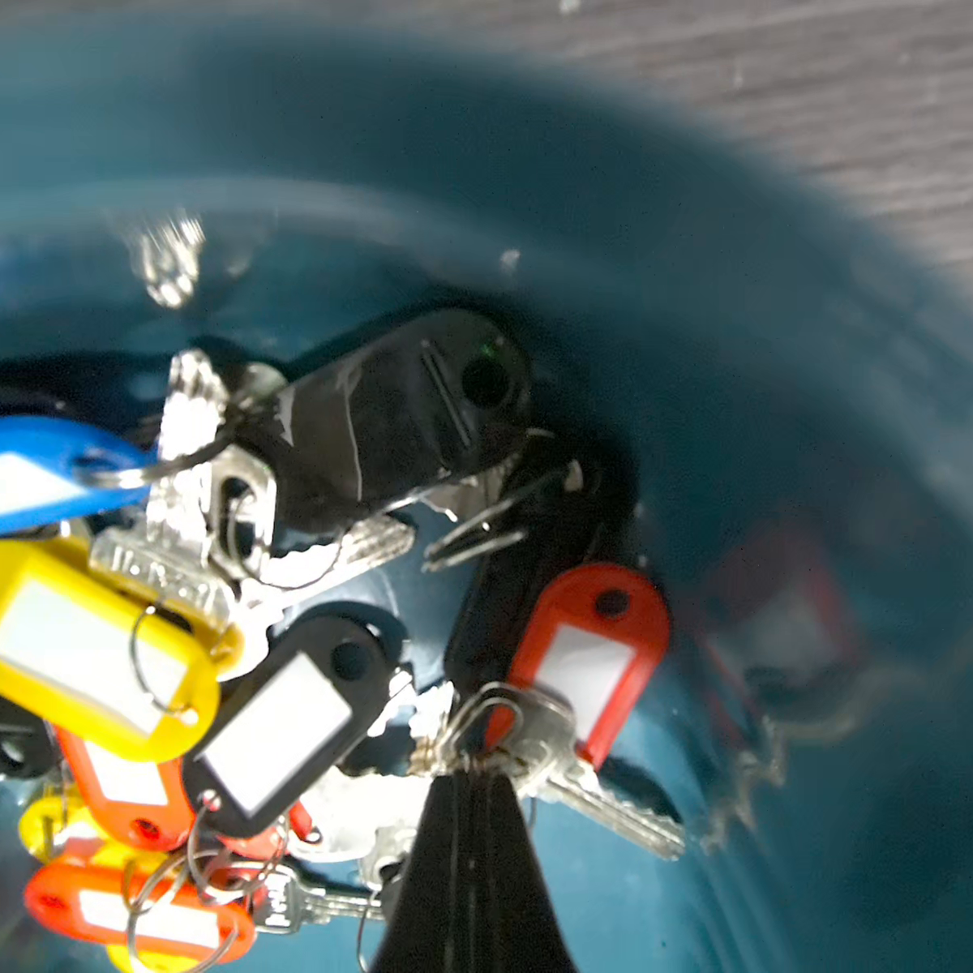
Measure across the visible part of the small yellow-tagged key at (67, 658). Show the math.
Real size ≈ 2.4 cm
Edges: (38, 714), (107, 586)
Apparent size = √((107 - 38)² + (714 - 586)²) = 145 px
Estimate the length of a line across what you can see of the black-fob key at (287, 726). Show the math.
Real size ≈ 2.2 cm
Edges: (239, 682), (330, 766)
Apparent size = √((330 - 239)² + (766 - 682)²) = 124 px
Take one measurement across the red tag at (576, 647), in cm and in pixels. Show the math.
Real size ≈ 2.2 cm
Edges: (530, 621), (644, 686)
Apparent size = √((644 - 530)² + (686 - 621)²) = 131 px
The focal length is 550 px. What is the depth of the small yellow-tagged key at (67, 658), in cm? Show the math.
Depth = focal length · real size / apparent size = 550 · 2.4 / 145 = 9.1 cm
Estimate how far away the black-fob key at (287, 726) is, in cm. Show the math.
Depth = focal length · real size / apparent size = 550 · 2.2 / 124 = 9.8 cm
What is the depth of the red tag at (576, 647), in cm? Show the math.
Depth = focal length · real size / apparent size = 550 · 2.2 / 131 = 9.2 cm
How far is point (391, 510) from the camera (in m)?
0.088
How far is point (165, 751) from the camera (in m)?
0.095
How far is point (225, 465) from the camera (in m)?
0.082
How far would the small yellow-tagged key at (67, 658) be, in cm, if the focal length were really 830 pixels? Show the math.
Depth = focal length · real size / apparent size = 830 · 2.4 / 145 = 13.7 cm
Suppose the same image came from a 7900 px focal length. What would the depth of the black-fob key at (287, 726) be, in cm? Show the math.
Depth = focal length · real size / apparent size = 7900 · 2.2 / 124 = 140.2 cm
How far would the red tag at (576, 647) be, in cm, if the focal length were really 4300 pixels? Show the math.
Depth = focal length · real size / apparent size = 4300 · 2.2 / 131 = 72.2 cm
